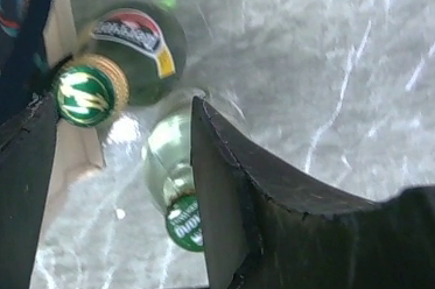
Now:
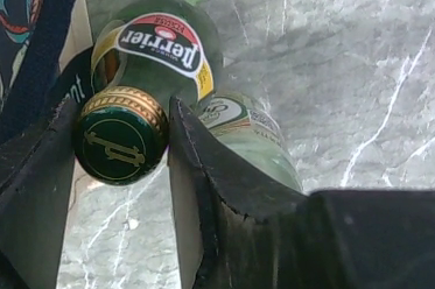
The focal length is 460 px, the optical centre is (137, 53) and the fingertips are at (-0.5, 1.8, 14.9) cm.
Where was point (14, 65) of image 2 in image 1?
[8, 54]
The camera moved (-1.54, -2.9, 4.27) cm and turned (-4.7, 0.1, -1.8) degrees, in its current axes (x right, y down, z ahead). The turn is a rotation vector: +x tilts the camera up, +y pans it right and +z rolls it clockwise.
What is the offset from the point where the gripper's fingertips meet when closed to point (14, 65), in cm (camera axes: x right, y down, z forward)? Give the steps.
In image 1: (8, 54)
Lens distortion: small
Corrected for the turn = (8, 54) rotated by (4.7, -0.1, 1.8) degrees = (7, 12)
Disparity in y = 12 - 65 = -53 px
Pixels from centre = 12 - 53 = -41 px
Depth = (focal length * move down - pixels from centre * move ahead) / disparity = (460 * (-2.9) - (-41) * 4.27) / (-53) = (-1334 - (-175.07)) / (-53) = -1158.93 / (-53) = 21.9 cm
Right of the camera = (x - centre x) * depth / focal length = (14 - 137) * 21.9 / 460 = -5.9 cm
Down from the camera = (y - centre y) * depth / focal length = (65 - 53) * 21.9 / 460 = 0.6 cm
Offset = (right, down, depth) - fingertips = (-5.9, 0.6, 21.9) - (-0.5, 1.8, 14.9) = (-5.4, -1.2, 7.0) cm
Would closing now pinch that exact spot? no
